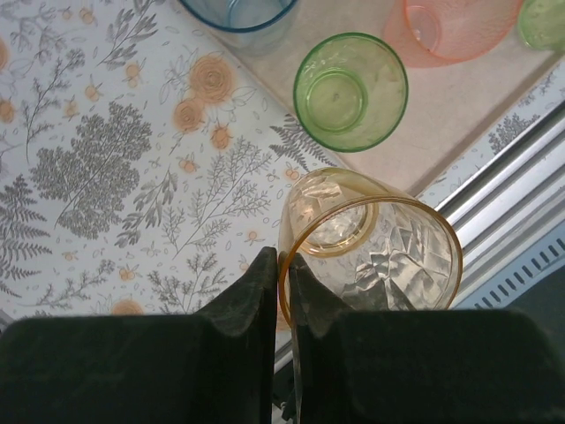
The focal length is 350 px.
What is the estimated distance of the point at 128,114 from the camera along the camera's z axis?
1.140 ft

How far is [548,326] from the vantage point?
1.299 ft

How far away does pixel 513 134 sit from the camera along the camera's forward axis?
0.345 m

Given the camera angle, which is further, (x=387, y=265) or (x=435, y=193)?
(x=435, y=193)

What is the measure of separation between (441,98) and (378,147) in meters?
0.075

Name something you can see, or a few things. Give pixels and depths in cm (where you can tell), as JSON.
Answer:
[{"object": "green glass", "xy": [350, 91]}, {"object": "glass wall", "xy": [380, 252]}, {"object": "tray", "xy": [441, 110], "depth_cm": 33.7}]

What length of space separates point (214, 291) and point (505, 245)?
326 millimetres

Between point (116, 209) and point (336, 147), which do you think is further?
point (116, 209)

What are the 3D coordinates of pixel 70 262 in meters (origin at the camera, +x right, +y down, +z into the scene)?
(-0.237, 0.057, 0.389)

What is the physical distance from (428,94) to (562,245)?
22.5 cm

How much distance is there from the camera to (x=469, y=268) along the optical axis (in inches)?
15.02

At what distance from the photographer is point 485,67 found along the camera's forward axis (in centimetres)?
32.6

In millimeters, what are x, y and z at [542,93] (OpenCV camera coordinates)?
(257, -117, 334)

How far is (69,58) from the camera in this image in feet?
1.100

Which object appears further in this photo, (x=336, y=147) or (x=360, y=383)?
(x=336, y=147)

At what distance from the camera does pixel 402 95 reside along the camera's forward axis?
25.3cm

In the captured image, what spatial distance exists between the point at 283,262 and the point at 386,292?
0.068 metres

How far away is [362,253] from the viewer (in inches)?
7.66
